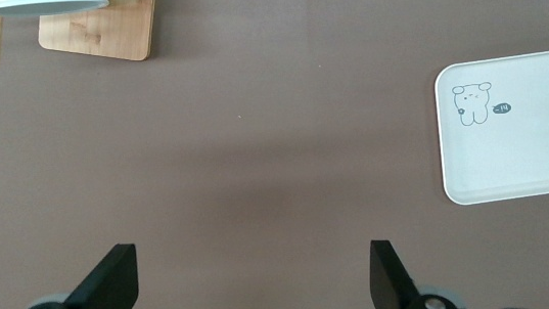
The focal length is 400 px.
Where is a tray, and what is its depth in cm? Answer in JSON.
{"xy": [521, 118], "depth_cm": 59.6}
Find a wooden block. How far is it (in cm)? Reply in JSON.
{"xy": [112, 31], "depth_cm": 57.0}
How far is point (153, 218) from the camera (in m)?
0.610
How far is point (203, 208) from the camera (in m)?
0.609
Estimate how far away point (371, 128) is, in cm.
59.8
